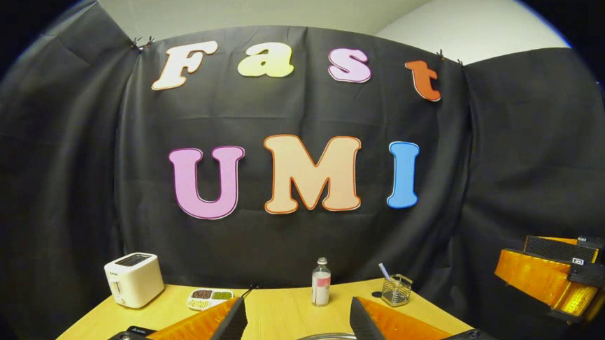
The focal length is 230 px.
Which has the lower depth value, point (x=469, y=127) or point (x=186, y=277)?
Options: point (x=186, y=277) | point (x=469, y=127)
point (x=186, y=277)
Which has the lower depth value, point (x=189, y=56) or point (x=118, y=227)?
Options: point (x=189, y=56) | point (x=118, y=227)
point (x=118, y=227)
Tell me the distance from the viewpoint to point (x=423, y=216).
Options: 152 cm | 79 cm
79 cm
What distance separates point (x=271, y=224) from the camera?
Options: 77 cm | 251 cm | 139 cm | 42 cm
77 cm
How far from the camera would you say point (x=380, y=257) is?
Options: 79 cm | 39 cm | 161 cm
79 cm
